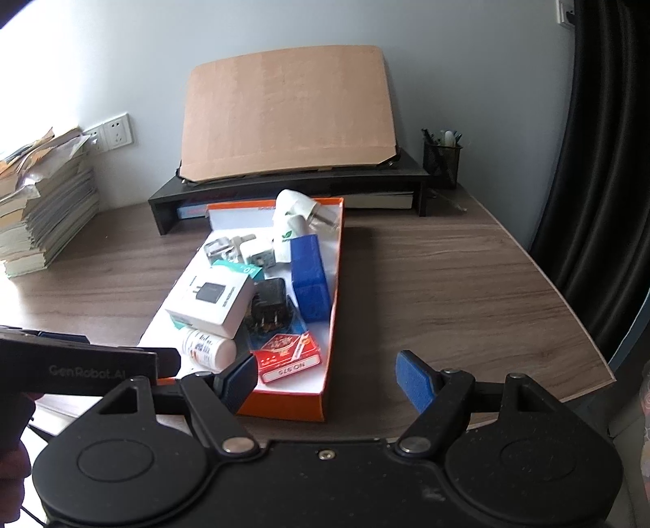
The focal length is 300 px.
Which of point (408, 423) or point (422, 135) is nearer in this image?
point (408, 423)

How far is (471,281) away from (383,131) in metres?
0.30

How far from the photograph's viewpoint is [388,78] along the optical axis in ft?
1.73

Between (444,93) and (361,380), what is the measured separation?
24.74 inches

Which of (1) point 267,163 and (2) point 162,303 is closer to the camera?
(2) point 162,303

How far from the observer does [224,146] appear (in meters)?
0.48

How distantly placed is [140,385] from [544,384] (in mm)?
316

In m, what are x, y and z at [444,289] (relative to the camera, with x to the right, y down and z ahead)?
(0.143, 0.007, 0.348)

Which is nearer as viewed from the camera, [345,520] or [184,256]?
[345,520]

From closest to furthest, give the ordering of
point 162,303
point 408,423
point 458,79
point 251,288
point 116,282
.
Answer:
point 408,423 → point 251,288 → point 162,303 → point 116,282 → point 458,79

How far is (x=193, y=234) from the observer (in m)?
0.50

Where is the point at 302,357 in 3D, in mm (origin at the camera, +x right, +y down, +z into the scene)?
(-20, 64, 257)

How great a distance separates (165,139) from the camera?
59.1cm

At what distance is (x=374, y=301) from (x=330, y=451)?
0.29 m

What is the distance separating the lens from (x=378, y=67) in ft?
1.51

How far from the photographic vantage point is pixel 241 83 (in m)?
0.47

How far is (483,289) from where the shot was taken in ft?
1.12

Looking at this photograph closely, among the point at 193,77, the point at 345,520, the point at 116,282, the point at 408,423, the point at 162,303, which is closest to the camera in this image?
the point at 345,520

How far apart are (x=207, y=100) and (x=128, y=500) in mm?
620

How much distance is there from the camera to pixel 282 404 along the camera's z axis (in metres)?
0.21

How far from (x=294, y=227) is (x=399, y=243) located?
0.16 metres

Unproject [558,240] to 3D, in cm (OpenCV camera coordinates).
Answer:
(64.2, -12.0, 65.2)

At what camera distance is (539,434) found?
0.05m
